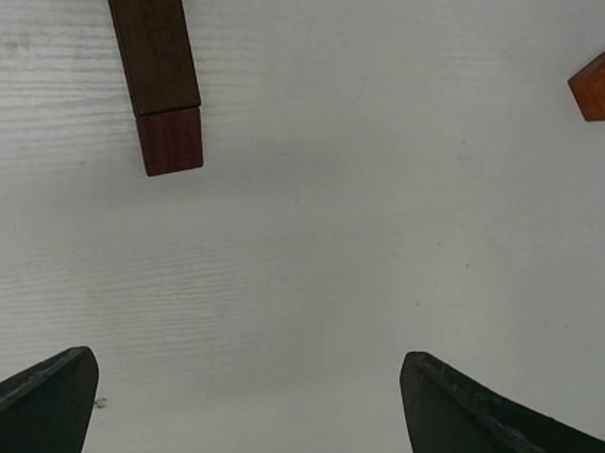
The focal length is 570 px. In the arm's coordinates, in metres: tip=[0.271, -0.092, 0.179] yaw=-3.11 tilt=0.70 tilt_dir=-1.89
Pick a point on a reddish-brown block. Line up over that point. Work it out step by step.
Reddish-brown block: pixel (604, 84)
Going straight down, the gripper lands at: (175, 259)
Gap right in the image ≈ 0.244 m
Gap up in the image ≈ 0.096 m
Image right, in the arm's axes = (cos(yaw), sin(yaw)) = (cos(-3.11), sin(-3.11)) = (-1.000, -0.032)
Image up, in the arm's axes = (-sin(yaw), cos(yaw)) = (0.032, -1.000)
Move = gap right × image right + gap up × image up = 0.244 × (-1.000, -0.032) + 0.096 × (0.032, -1.000) = (-0.241, -0.104) m
New position = tip + move = (0.271, -0.092) + (-0.241, -0.104) = (0.030, -0.196) m
Length of the move = √((-0.241)² + (-0.104)²) = 0.262 m
Lined up to begin with (within 0.02 m)? 0.262 ≥ 0.02, so no
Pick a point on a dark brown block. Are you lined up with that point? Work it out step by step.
Dark brown block: pixel (170, 135)
Going straight down, the gripper lands at: (175, 259)
Gap right in the image ≈ -0.003 m
Gap up in the image ≈ 0.063 m
Image right, in the arm's axes = (cos(yaw), sin(yaw)) = (cos(-3.11), sin(-3.11)) = (-1.000, -0.032)
Image up, in the arm's axes = (-sin(yaw), cos(yaw)) = (0.032, -1.000)
Move = gap right × image right + gap up × image up = -0.003 × (-1.000, -0.032) + 0.063 × (0.032, -1.000) = (0.005, -0.063) m
New position = tip + move = (0.271, -0.092) + (0.005, -0.063) = (0.276, -0.155) m
Length of the move = √(0.005² + (-0.063)²) = 0.063 m
Lined up (within 0.02 m)? 0.063 ≥ 0.02, so no
